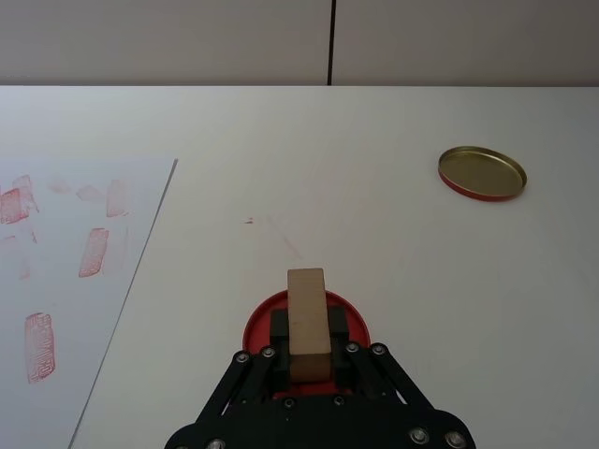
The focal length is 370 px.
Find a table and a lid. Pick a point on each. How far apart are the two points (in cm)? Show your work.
Table: pixel (374, 233), depth: about 25.1 cm
Lid: pixel (481, 171), depth: about 28.6 cm
Difference in the image plane: about 10.3 cm
Depth difference = 28.6 - 25.1 = 3.5 cm
Distance = sqrt(difference in the image plane^2 + depth difference^2) = sqrt(10.3^2 + 3.5^2) = 10.9 cm
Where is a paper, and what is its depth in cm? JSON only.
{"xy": [84, 354], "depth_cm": 19.4}
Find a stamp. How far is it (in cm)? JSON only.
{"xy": [307, 319], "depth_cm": 16.1}
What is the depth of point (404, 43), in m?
0.36
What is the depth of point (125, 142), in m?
0.31
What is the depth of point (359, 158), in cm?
30.0
